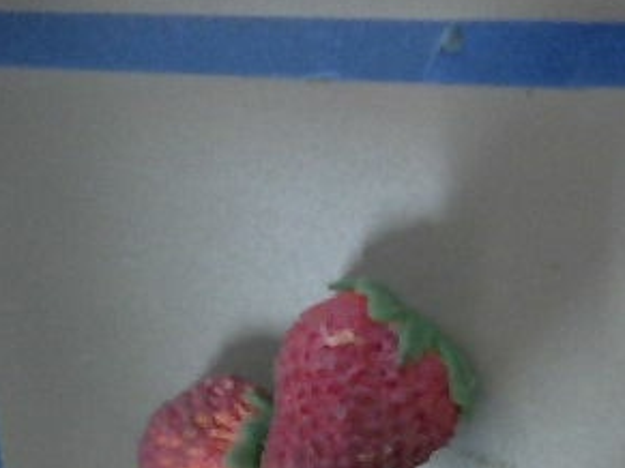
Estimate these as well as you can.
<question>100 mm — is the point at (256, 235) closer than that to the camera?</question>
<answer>Nope.</answer>
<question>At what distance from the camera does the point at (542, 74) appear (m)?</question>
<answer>0.153 m.</answer>
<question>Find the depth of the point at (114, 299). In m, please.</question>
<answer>0.192 m.</answer>
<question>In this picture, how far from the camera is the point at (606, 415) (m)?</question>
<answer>0.165 m.</answer>
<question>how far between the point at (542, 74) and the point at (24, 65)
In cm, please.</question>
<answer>9.2 cm.</answer>
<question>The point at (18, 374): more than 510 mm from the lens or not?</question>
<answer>Nope.</answer>
